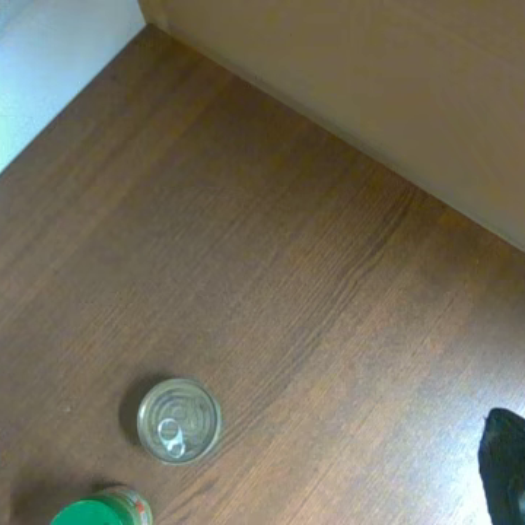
Horizontally, the green-lidded jar located at [105, 503] is offset from the gripper to the left.
The gripper's vertical error to the green-lidded jar located at [105, 503], expressed in its own frame, is 259 mm down.
From where the picture was taken, the green-lidded jar located at [105, 503] is about 373 mm away.
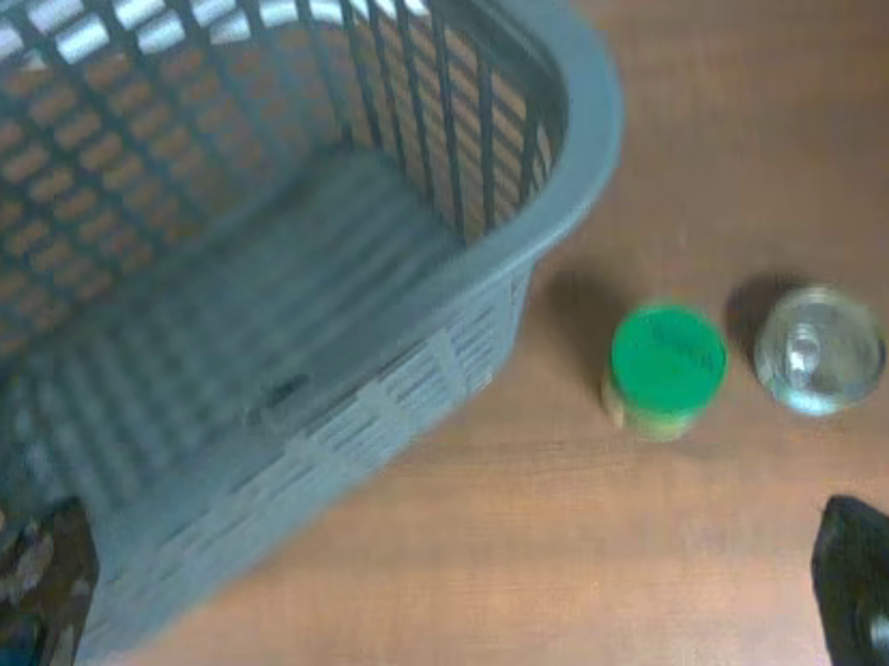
Horizontally, the small tin can located at [821, 342] is offset from the gripper to the right.
From where the picture was taken, the small tin can located at [821, 342] is about 448 mm away.
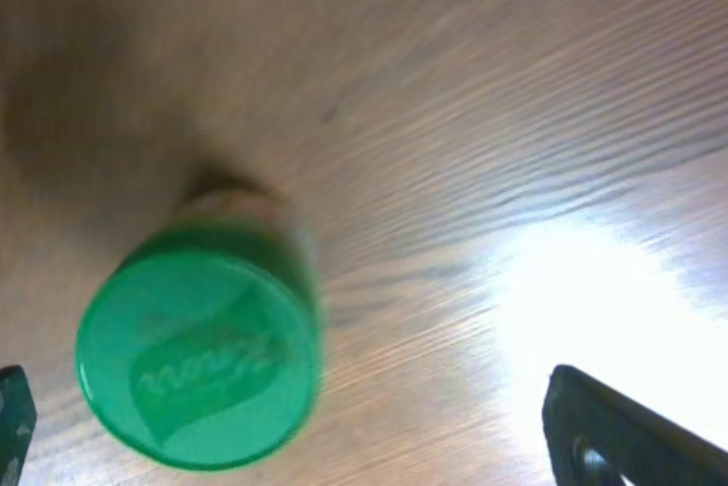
Horizontally, the green-lidded jar is offset from the gripper to the left.
From where the picture was taken, the green-lidded jar is about 126 mm away.
